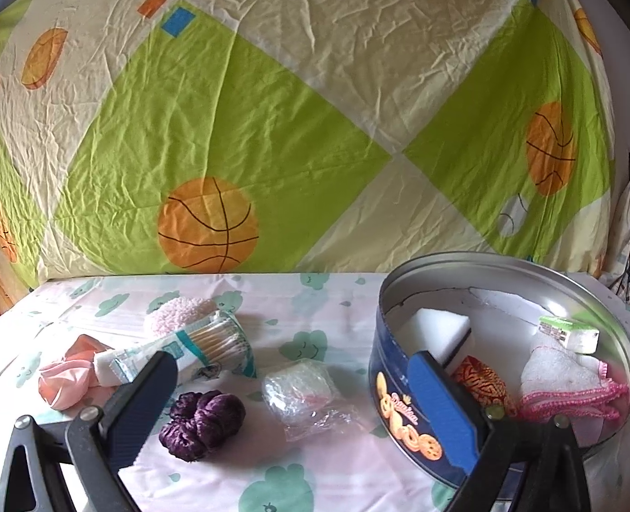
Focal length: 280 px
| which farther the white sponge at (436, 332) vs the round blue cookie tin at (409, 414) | white sponge |
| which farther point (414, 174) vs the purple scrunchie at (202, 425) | point (414, 174) |
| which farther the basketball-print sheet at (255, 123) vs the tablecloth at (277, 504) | basketball-print sheet |
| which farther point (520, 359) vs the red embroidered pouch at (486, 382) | point (520, 359) |
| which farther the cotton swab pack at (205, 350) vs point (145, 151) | point (145, 151) |
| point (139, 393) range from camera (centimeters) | 6.8 |
